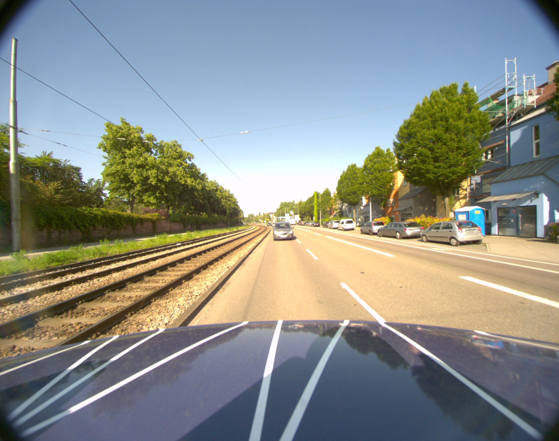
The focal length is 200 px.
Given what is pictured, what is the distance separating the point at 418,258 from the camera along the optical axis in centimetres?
790

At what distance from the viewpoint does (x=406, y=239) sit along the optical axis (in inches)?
669

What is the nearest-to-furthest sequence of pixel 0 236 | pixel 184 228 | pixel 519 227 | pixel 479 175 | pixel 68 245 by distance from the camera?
1. pixel 0 236
2. pixel 519 227
3. pixel 68 245
4. pixel 479 175
5. pixel 184 228

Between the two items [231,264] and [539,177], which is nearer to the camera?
[231,264]

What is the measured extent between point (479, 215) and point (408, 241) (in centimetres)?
487

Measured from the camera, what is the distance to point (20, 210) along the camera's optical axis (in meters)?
10.9

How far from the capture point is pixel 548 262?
7.59 metres

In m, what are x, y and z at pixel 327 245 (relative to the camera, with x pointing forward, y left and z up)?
(12.73, -3.02, -1.49)

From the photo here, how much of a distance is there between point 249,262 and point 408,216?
76.1ft

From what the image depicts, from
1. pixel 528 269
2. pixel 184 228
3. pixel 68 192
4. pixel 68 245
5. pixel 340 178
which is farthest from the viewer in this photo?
pixel 340 178

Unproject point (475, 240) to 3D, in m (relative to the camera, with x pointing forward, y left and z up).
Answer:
(11.14, -11.07, -0.99)

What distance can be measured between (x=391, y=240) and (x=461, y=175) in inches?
306

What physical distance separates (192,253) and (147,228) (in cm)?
1502

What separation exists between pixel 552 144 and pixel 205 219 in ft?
146

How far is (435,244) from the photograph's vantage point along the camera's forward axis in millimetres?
13199

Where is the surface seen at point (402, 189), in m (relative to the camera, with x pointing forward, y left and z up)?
(29.24, -18.14, 4.94)

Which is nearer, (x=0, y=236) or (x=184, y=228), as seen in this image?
(x=0, y=236)

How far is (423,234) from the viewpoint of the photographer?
13.9 m

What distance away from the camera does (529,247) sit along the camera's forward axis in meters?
10.2

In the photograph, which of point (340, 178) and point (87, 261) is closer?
point (87, 261)

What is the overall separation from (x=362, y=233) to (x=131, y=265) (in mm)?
22758

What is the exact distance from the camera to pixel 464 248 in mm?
11340

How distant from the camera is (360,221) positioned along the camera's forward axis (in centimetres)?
4279
